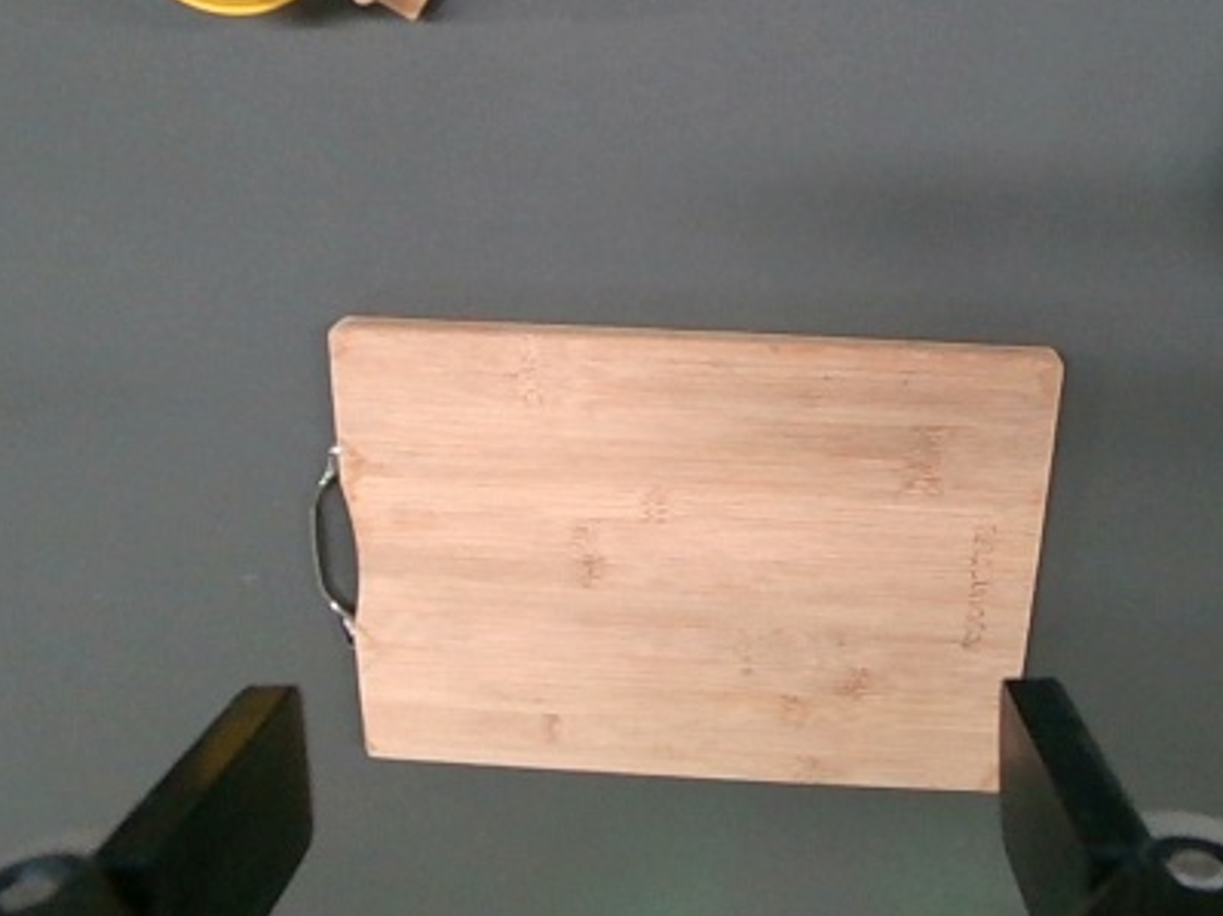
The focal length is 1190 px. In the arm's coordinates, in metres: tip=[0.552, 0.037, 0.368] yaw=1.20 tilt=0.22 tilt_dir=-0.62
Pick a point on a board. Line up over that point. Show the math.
Board: pixel (691, 543)
Spot straight below the gripper: (753, 198)
Offset right in the image ≈ -0.033 m
Offset up in the image ≈ -0.163 m
Image right, in the arm's axes = (cos(yaw), sin(yaw)) = (cos(1.20), sin(1.20)) = (0.362, 0.932)
Image up, in the arm's axes = (-sin(yaw), cos(yaw)) = (-0.932, 0.362)
Move = offset right × image right + offset up × image up = -0.033 × (0.362, 0.932) + (-0.163) × (-0.932, 0.362) = (0.140, -0.090) m
Target = tip + move = (0.552, 0.037) + (0.140, -0.090) = (0.692, -0.053) m
Length of the move = √(0.140² + (-0.090)²) = 0.166 m
Lined up before the move (within 0.02 m)? 0.166 ≥ 0.02, so no
